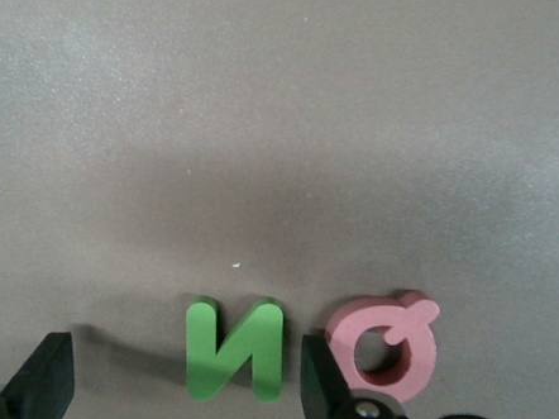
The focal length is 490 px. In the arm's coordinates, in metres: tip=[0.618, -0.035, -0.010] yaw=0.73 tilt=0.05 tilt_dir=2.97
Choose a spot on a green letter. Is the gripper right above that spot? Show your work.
Green letter: pixel (256, 338)
Going straight down, the gripper lands at: (185, 370)
Offset right in the image: about 0.024 m
Offset up in the image: about 0.015 m
Image right, in the arm's axes = (cos(yaw), sin(yaw)) = (cos(0.73), sin(0.73)) = (0.745, 0.667)
Image up, in the arm's axes = (-sin(yaw), cos(yaw)) = (-0.667, 0.745)
Move = offset right * image right + offset up * image up = 0.024 * (0.745, 0.667) + 0.015 * (-0.667, 0.745) = (0.008, 0.027) m
New position = tip + move = (0.618, -0.035) + (0.008, 0.027) = (0.626, -0.008) m
Distance to move = sqrt(0.008^2 + 0.027^2) = 0.028 m
Lined up (within 0.02 m)? 0.028 >= 0.02, so no
